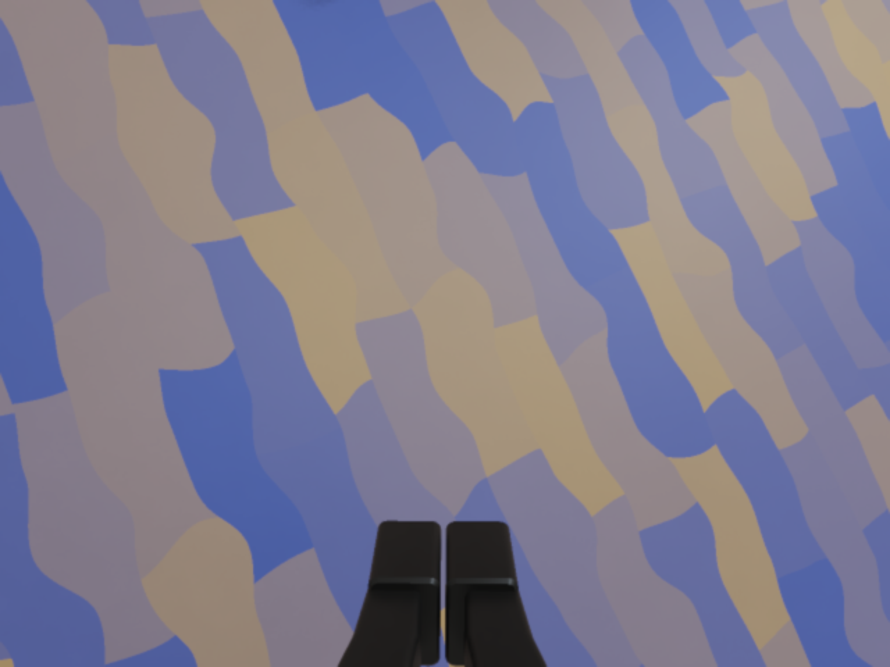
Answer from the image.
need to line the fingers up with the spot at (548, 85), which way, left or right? right
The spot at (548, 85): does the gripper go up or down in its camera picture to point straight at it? up
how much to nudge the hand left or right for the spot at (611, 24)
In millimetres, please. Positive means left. -44
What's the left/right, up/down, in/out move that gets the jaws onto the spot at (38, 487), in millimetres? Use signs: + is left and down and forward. (70, -1, 22)
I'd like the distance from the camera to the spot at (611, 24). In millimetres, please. 206
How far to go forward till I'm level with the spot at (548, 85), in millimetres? 102
